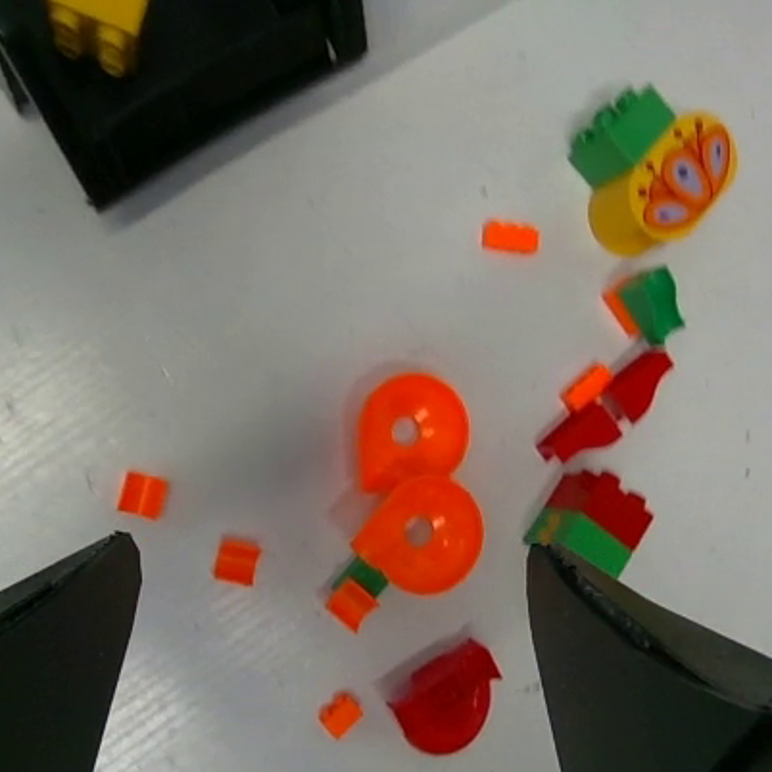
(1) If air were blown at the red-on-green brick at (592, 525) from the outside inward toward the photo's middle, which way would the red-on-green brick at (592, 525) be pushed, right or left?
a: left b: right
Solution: a
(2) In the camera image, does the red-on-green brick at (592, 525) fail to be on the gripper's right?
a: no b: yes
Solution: a
